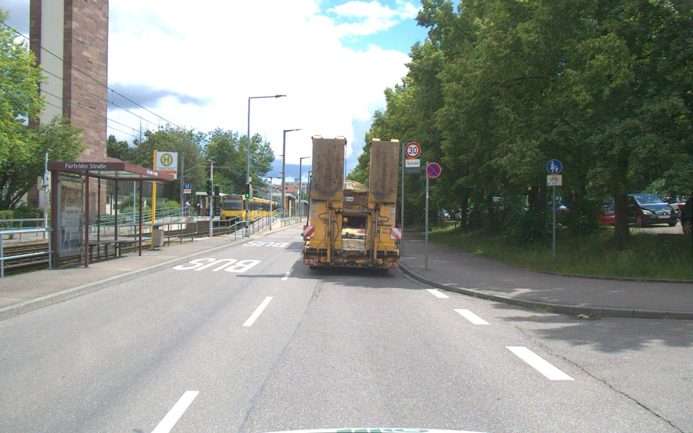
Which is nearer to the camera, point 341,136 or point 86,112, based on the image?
point 341,136

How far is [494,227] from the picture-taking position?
33.4m

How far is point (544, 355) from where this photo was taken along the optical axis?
6.71m

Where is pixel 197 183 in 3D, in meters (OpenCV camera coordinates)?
(-19.55, -3.54, 73.70)

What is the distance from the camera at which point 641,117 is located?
1381 cm

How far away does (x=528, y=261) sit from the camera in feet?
58.3

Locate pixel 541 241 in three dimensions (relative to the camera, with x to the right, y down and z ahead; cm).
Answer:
(843, 120, 2588)

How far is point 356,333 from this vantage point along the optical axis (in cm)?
778

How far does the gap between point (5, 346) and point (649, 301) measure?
9616 millimetres

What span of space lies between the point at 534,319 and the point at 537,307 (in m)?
1.16

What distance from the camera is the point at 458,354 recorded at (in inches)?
264

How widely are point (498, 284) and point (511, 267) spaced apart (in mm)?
4841

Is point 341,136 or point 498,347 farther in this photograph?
point 341,136

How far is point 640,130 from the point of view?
42.7 ft

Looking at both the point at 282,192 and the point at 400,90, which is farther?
the point at 282,192

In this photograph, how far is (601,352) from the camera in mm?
6851

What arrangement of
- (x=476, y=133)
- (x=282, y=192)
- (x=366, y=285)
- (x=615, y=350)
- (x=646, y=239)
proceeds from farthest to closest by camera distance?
(x=282, y=192) > (x=476, y=133) > (x=646, y=239) > (x=366, y=285) > (x=615, y=350)

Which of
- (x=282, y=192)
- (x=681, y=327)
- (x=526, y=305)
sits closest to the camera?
(x=681, y=327)

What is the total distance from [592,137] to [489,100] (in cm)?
542

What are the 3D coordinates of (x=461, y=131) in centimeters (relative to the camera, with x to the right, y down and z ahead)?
(364, -260, 1946)

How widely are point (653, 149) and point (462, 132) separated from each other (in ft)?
24.8

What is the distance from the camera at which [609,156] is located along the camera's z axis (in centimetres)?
1383

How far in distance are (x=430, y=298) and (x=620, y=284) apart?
167 inches
